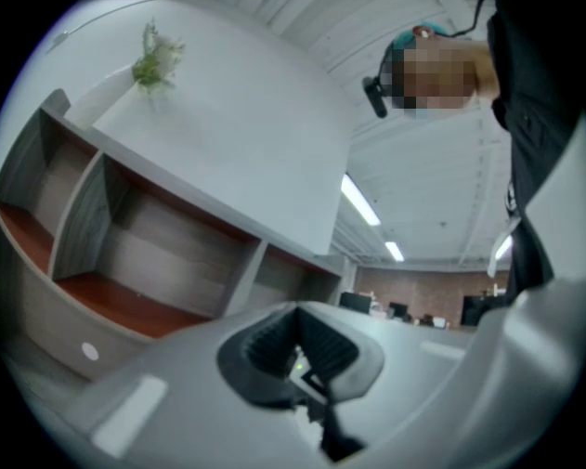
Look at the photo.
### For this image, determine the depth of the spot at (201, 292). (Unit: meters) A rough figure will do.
The camera is 0.27 meters from the spot at (201, 292).

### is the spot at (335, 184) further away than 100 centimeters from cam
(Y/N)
N

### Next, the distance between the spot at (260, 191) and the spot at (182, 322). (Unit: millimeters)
360 millimeters or so.

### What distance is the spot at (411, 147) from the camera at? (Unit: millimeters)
Maybe 1141 millimeters.

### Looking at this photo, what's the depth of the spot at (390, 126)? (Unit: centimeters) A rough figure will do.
Its depth is about 107 centimeters.

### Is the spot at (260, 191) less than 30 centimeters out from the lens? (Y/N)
N

